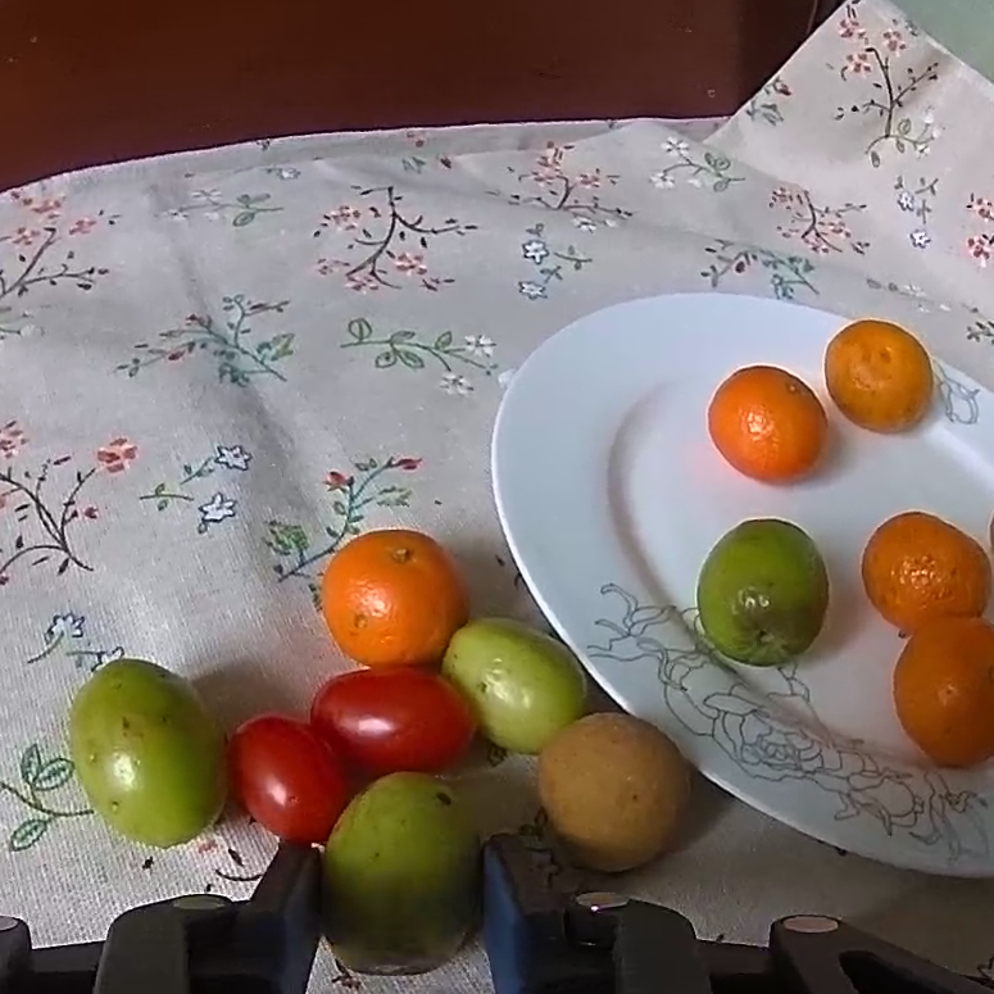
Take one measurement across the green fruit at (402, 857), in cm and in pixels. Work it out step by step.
Real size ~ 3.2 cm
Opposite edges: (398, 974), (405, 773)
Size in pixels = sqrt((405 - 398)**2 + (974 - 773)**2) = 201 px
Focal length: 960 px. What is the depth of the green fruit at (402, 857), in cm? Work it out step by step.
Depth = focal length * real size / size in pixels = 960 * 3.2 / 201 = 15.3 cm
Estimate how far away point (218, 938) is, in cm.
10.5
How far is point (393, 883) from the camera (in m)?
0.14
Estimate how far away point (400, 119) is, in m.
0.35
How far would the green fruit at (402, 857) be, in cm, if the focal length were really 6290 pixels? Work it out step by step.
Depth = focal length * real size / size in pixels = 6290 * 3.2 / 201 = 100.1 cm
